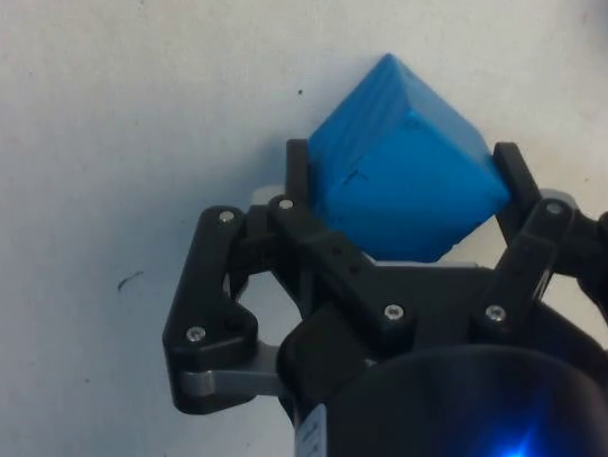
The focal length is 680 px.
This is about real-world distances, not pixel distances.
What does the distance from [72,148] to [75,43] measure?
4.2 cm

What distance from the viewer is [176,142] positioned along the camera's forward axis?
0.871 ft

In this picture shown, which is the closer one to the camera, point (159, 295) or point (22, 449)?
point (159, 295)

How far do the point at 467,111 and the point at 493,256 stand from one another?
7.4 cm

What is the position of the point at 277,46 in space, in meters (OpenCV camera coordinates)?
(-0.009, -0.064, 0.246)

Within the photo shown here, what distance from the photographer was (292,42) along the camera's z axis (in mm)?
246

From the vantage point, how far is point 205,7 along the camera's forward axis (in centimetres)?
23.7

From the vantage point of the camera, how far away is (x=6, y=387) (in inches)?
13.24

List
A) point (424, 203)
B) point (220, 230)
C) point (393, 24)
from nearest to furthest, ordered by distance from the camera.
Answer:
point (220, 230) → point (424, 203) → point (393, 24)

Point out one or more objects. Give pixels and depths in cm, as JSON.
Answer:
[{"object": "blue block", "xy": [406, 161], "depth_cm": 20.6}]

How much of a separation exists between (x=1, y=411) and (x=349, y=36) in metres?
0.25

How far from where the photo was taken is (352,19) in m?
0.24

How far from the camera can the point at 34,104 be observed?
25.4cm

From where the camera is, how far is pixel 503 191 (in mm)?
218

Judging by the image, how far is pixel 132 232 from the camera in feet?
0.94

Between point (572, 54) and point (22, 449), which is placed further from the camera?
point (22, 449)

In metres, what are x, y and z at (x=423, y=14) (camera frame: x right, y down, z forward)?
(0.042, -0.075, 0.243)
